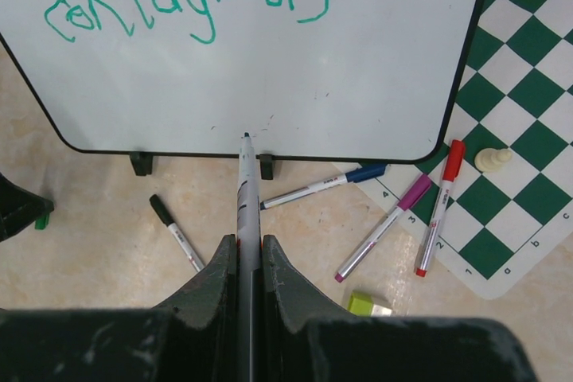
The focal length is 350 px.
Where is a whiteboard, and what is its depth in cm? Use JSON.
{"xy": [157, 76], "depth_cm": 32.5}
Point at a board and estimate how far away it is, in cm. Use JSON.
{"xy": [526, 111], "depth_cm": 33.9}
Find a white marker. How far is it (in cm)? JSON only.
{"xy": [157, 206], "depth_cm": 40.6}
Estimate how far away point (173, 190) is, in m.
0.41
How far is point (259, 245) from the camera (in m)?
0.12
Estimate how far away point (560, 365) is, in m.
0.32
